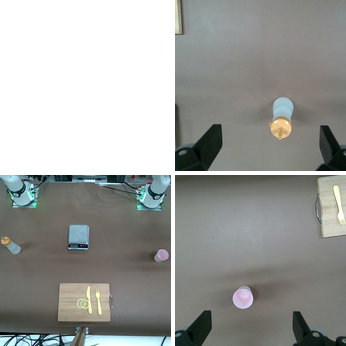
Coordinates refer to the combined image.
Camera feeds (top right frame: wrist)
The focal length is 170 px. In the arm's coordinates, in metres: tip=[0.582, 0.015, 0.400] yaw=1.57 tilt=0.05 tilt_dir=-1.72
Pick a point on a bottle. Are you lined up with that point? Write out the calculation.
Bottle: at (282, 117)
Spot straight below the gripper: (284, 72)
Error right in the picture ≈ -0.001 m
Error up in the picture ≈ -0.099 m
Picture right, in the arm's axes = (cos(yaw), sin(yaw)) = (cos(1.57), sin(1.57)) = (0.001, 1.000)
Picture up, in the arm's axes = (-sin(yaw), cos(yaw)) = (-1.000, 0.001)
Move = error right * picture right + error up * picture up = -0.001 * (0.001, 1.000) + (-0.099) * (-1.000, 0.001) = (0.099, -0.001) m
New position = tip + move = (0.582, 0.015) + (0.099, -0.001) = (0.681, 0.014) m
Length of the move = sqrt(0.099^2 + (-0.001)^2) = 0.099 m
Lined up (within 0.02 m)? 0.099 >= 0.02, so no
